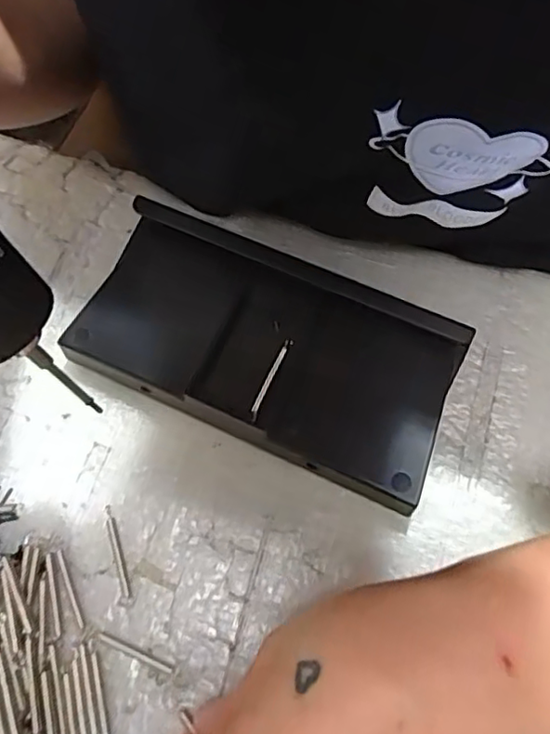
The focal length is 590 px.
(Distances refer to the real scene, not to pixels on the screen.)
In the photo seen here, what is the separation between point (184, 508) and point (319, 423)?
6.8 cm

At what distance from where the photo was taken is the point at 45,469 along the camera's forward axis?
10.91 inches

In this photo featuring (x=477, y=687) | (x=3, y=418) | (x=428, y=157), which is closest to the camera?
(x=477, y=687)

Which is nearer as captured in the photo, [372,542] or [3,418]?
[372,542]

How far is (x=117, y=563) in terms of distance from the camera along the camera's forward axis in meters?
0.263

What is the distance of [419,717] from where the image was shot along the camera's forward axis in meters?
0.161

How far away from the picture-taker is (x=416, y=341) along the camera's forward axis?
25.6 centimetres

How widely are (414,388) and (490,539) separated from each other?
67 millimetres

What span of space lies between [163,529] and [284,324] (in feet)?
0.322

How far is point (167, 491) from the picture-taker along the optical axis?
10.63 inches

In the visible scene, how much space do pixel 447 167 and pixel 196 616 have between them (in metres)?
0.196

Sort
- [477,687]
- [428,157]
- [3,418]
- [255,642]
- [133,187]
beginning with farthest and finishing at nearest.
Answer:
[133,187]
[3,418]
[255,642]
[428,157]
[477,687]

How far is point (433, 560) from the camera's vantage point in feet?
0.821

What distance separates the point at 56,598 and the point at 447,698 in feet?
0.534

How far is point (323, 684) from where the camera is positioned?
0.564 ft

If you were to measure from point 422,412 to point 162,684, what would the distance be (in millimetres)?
142

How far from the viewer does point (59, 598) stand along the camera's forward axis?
10.23 inches

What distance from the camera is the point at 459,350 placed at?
0.257 metres

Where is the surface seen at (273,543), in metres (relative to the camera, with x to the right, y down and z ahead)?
(0.001, 0.070, 0.258)

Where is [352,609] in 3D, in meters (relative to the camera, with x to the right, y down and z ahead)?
(0.023, 0.068, 0.182)

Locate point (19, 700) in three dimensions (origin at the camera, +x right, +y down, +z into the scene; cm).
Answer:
(-9.1, 11.8, 24.7)

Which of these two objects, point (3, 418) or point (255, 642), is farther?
point (3, 418)

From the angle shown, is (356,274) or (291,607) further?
(356,274)
